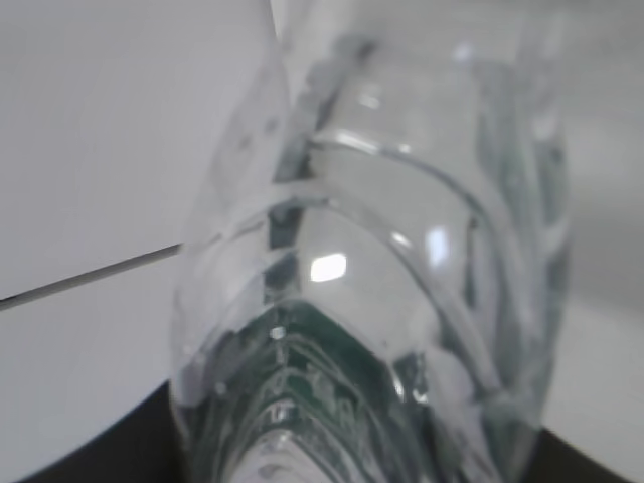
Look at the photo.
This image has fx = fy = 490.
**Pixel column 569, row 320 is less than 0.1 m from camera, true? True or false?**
false

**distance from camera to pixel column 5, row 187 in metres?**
about 0.316 m

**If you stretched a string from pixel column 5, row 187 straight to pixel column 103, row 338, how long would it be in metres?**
about 0.123 m

